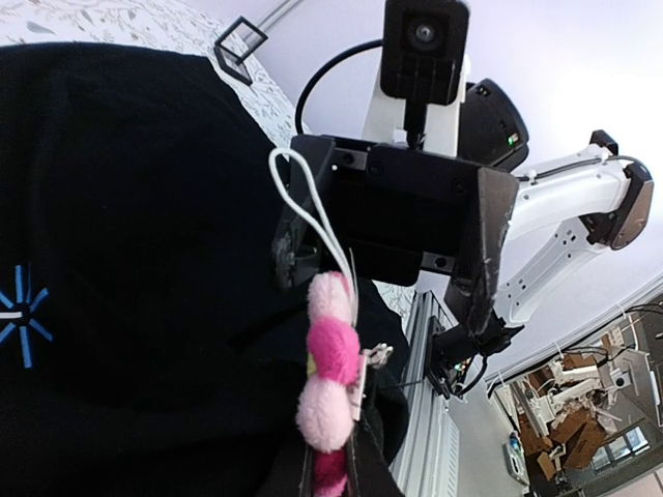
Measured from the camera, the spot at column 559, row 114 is 59.0 centimeters away.
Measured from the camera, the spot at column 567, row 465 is 310.9 centimeters away.
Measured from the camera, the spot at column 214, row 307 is 23.6 centimeters away.
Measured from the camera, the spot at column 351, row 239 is 17.4 centimeters away.
